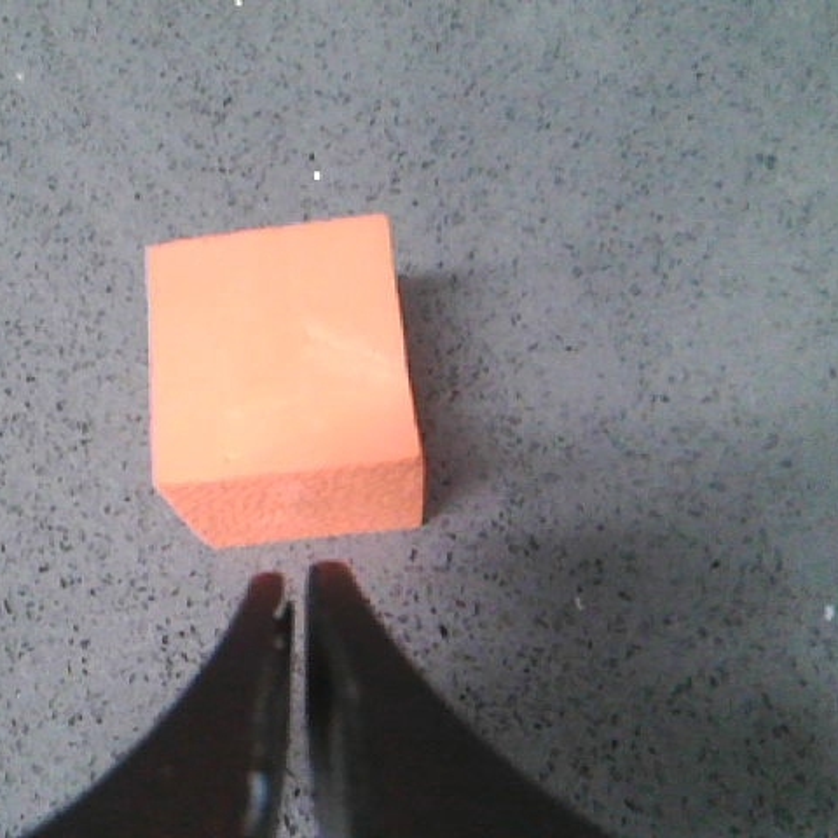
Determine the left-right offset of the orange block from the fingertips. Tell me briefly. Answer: That's 5 mm to the left.
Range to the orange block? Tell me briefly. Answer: 186 mm.
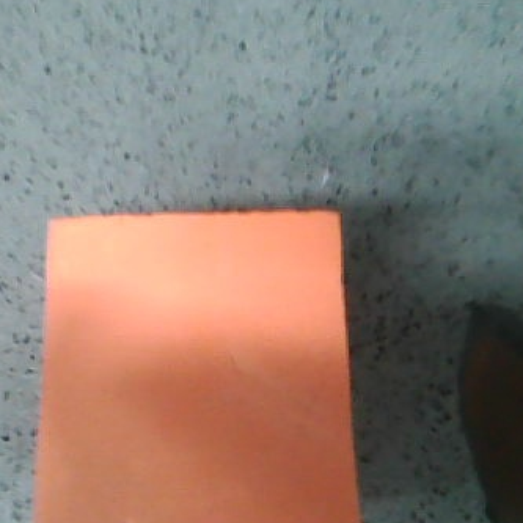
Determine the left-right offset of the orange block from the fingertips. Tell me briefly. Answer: That's 5 mm to the left.
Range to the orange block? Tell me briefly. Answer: 144 mm.
